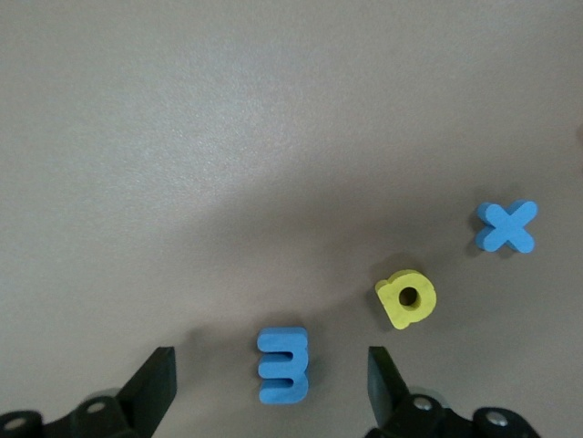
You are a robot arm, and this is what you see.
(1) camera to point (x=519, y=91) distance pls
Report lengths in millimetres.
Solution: Estimated at 160 mm.
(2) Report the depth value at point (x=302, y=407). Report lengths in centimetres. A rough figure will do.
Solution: Somewhere near 18 cm.
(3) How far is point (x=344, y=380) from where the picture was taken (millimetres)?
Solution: About 176 mm.
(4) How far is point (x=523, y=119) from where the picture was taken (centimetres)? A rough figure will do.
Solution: It's roughly 16 cm from the lens.
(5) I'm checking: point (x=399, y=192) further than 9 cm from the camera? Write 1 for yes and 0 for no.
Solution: 1
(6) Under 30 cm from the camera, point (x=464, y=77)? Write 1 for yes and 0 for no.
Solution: 1
